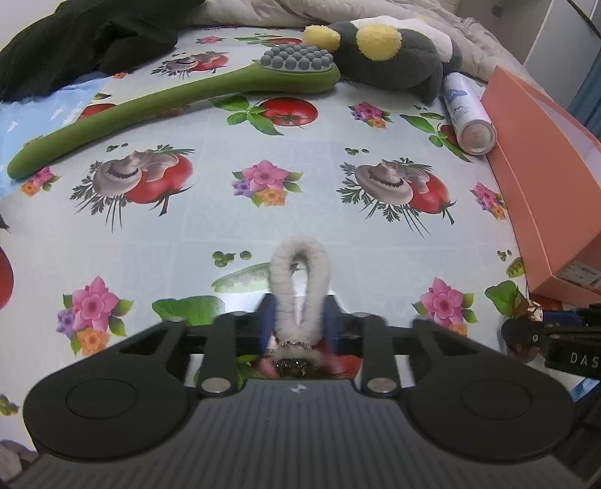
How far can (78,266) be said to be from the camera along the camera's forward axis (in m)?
0.16

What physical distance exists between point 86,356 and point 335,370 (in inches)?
6.16

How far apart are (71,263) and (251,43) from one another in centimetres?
45.7

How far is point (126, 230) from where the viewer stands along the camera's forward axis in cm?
18.6

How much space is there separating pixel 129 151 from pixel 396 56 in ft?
1.06

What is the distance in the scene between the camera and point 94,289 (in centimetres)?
15.5

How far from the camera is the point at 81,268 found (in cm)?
16.0

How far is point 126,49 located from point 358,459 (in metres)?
0.52

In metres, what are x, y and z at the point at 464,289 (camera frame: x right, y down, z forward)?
(0.133, 0.042, 0.196)

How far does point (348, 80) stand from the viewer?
0.38 m

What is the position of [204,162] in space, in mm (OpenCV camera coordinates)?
(-85, -67, 238)

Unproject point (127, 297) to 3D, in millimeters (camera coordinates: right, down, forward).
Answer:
(-113, 40, 157)

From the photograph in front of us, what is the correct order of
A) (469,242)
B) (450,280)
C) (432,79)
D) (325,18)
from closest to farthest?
(450,280) → (469,242) → (432,79) → (325,18)

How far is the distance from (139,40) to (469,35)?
99.2cm

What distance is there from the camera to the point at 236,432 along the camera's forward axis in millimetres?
44

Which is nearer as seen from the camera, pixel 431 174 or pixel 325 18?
pixel 431 174

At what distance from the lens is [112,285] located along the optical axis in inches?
6.28

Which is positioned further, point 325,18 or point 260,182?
point 325,18

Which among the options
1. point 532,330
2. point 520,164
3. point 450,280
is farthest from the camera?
point 520,164

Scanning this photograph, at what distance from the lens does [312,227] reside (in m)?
0.21

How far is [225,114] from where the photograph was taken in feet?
0.94

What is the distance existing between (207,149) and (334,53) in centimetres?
24.9

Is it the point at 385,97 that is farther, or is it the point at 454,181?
the point at 385,97
